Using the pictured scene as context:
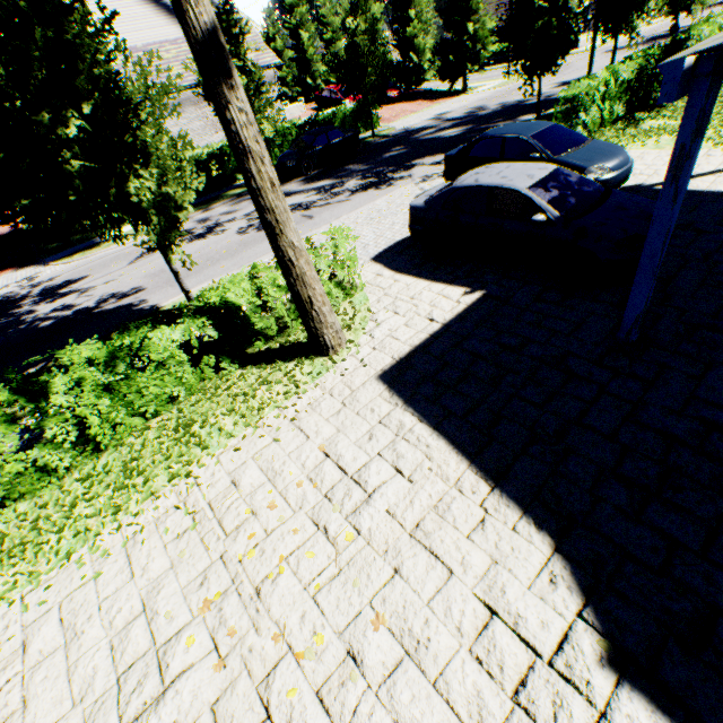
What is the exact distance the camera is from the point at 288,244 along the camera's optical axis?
536cm

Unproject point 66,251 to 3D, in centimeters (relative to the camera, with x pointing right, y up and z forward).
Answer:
(-1393, 519, 1705)

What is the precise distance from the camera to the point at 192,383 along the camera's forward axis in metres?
6.44

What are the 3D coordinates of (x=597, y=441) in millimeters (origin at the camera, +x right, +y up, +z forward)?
(2723, -921, 4180)

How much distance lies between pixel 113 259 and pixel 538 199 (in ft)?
50.8

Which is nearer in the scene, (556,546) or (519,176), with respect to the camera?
(556,546)

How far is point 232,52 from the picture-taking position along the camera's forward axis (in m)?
15.7

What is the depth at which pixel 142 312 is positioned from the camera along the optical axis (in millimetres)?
9891

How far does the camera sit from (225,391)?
21.0 ft

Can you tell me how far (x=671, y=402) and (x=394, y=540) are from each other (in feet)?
12.1

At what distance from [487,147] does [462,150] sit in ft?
2.80

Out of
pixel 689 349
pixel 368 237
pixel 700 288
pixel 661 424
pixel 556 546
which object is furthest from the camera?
pixel 368 237

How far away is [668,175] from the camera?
152 inches

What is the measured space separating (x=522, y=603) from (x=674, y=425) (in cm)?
274

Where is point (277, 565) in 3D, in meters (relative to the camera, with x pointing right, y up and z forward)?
(-0.90, -2.19, 3.88)

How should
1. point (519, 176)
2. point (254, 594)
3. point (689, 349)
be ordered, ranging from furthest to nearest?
point (519, 176) > point (689, 349) > point (254, 594)

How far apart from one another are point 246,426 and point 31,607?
10.0 feet

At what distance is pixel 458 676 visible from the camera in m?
2.90

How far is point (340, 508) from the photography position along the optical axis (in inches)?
166

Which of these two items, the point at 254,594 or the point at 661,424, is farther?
the point at 661,424

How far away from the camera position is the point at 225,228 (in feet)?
47.3

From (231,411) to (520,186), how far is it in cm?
641

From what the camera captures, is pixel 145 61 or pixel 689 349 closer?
pixel 689 349
